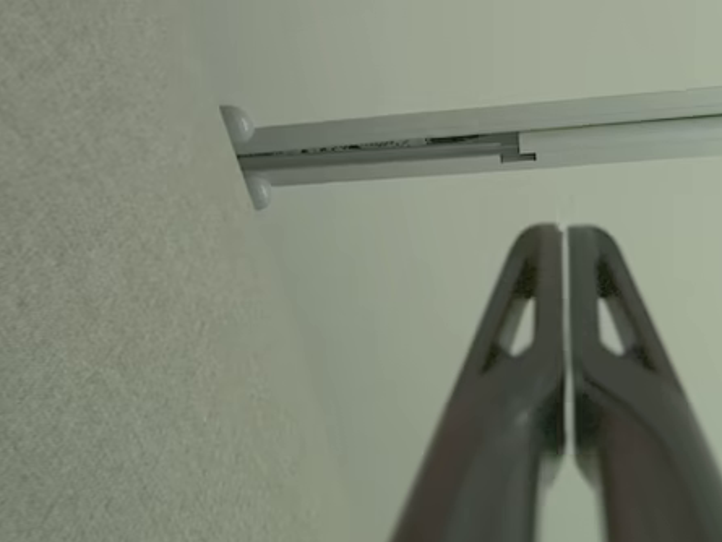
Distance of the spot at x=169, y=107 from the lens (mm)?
About 336 millimeters.
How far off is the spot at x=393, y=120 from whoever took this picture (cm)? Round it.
About 68 centimeters.
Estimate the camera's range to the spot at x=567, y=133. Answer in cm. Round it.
About 65 centimeters.
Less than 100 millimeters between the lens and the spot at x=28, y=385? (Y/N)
N.
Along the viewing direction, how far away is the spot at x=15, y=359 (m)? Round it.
About 0.24 meters.
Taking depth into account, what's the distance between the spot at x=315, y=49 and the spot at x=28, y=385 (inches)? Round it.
About 19 inches.
